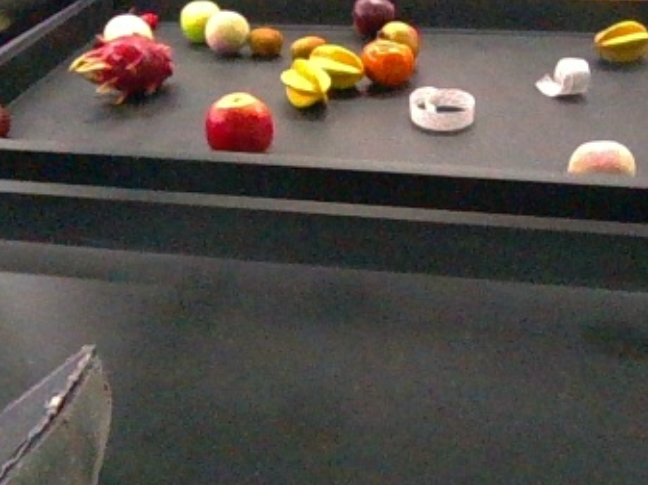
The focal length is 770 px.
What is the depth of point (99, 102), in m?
1.249
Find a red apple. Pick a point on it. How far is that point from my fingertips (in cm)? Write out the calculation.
Where the fingertips would meet: at (403, 365), depth ~ 10.0 cm
Red apple: at (237, 118), depth ~ 105.4 cm
Forward = object depth - fingertip depth = 105.4 - 10.0 = 95.4 cm
Right of the fingertips ~ -15.4 cm
Down from the fingertips ~ -12.6 cm
Total distance = sqrt(forward**2 + right**2 + down**2) = sqrt(95.4**2 + (-15.4)**2 + (-12.6)**2) = 97.5 cm
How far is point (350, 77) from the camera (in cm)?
127.1
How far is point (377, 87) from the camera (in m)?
1.288
